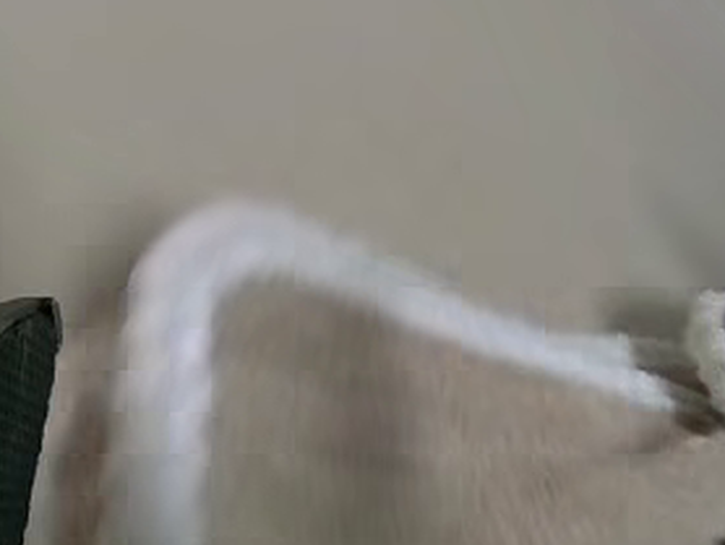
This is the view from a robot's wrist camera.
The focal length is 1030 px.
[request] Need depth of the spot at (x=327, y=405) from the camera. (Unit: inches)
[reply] 6.2 in.
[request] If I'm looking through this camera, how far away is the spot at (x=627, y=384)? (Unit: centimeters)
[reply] 22.6 cm.
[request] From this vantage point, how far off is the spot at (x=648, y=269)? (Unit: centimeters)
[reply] 30.8 cm.
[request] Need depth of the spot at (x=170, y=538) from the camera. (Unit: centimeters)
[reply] 11.5 cm.
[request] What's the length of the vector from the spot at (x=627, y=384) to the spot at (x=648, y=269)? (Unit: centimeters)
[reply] 9.0 cm.
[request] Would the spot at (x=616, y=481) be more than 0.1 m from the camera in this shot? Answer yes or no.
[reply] Yes.
